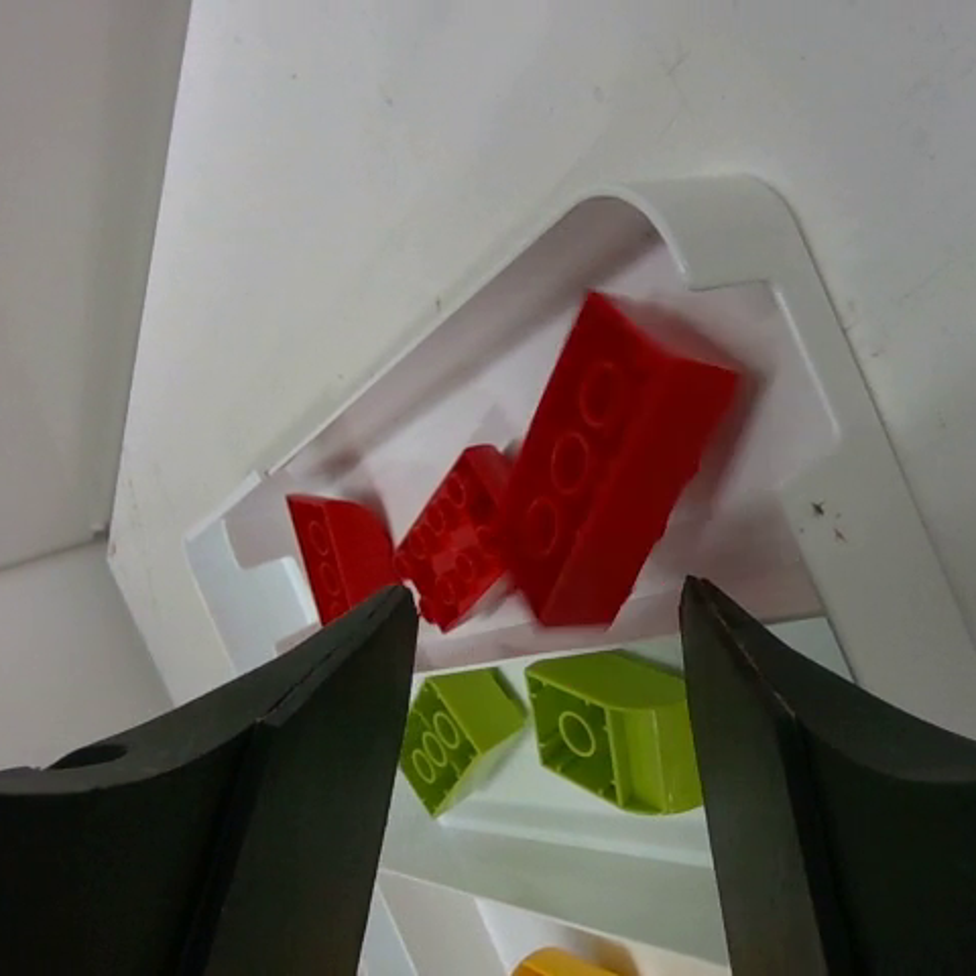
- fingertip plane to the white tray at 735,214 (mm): 41
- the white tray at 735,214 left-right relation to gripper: right
